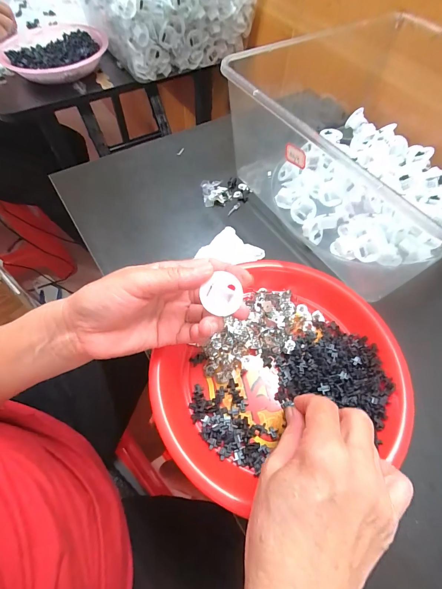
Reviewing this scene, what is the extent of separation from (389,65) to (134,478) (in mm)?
727

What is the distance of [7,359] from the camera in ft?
0.805

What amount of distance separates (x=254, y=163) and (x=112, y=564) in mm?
509

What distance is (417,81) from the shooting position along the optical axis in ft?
1.392

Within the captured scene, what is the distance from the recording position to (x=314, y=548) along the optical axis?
149mm

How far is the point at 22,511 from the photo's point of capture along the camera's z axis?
0.765ft

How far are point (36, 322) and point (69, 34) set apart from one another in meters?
0.654

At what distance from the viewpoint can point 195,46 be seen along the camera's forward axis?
1.838 feet

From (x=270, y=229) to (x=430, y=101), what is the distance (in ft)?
1.017

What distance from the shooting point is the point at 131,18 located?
475 millimetres

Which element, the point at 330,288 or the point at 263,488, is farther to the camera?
the point at 330,288

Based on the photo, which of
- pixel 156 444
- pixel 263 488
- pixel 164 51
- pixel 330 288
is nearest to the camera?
pixel 263 488

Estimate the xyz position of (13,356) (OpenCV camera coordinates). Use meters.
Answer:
(-0.170, 0.051, 0.244)

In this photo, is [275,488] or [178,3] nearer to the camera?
[275,488]

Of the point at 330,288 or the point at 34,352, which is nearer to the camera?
the point at 34,352

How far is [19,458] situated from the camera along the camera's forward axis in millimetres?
264

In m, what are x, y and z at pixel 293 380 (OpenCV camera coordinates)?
(0.068, 0.082, 0.282)

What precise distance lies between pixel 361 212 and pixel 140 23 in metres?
0.473

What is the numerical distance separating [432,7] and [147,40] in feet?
1.404

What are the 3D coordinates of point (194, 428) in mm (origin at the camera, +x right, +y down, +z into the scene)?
(-24, 118, 260)

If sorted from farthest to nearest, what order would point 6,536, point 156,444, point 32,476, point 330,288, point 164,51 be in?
point 156,444
point 164,51
point 330,288
point 32,476
point 6,536

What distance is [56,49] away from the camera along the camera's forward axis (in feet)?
1.871

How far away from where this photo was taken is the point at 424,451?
266 mm
